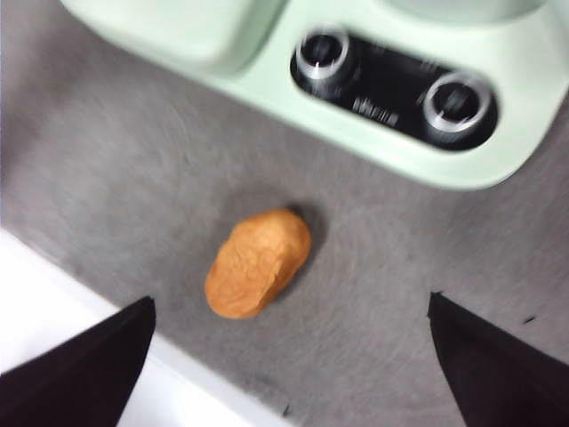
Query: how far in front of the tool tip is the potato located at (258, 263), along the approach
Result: 14.0 cm
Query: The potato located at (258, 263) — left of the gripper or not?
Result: yes
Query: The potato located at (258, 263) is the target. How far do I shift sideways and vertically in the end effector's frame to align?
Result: 2.4 cm to the left, 6.1 cm down
